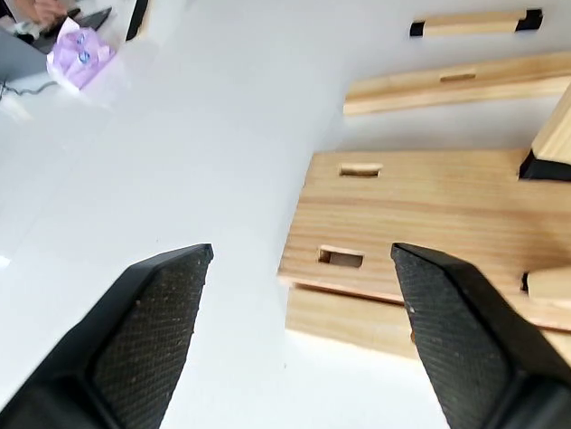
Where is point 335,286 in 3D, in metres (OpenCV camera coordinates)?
(0.038, 0.054, 0.201)

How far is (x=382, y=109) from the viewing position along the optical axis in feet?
0.940

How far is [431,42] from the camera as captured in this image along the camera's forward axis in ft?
1.055

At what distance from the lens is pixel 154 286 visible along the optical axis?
65 millimetres

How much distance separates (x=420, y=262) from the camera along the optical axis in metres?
0.077

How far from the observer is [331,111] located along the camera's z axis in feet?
1.058

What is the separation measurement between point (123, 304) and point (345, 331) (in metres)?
0.160

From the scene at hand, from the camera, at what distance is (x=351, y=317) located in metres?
0.188

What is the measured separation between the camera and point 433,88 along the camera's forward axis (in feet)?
0.868

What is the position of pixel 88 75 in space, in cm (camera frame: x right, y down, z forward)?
(-39.3, -27.6, 58.1)

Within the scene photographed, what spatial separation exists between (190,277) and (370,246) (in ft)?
0.504

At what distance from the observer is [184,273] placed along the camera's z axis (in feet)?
0.265

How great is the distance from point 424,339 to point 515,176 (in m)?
0.183

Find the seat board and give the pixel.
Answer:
(429, 215)

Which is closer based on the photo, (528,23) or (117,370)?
(117,370)

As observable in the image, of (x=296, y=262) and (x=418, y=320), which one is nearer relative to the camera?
(x=418, y=320)

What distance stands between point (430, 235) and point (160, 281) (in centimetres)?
18.3

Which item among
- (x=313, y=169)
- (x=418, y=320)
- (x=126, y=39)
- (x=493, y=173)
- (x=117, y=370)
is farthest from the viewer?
(x=126, y=39)
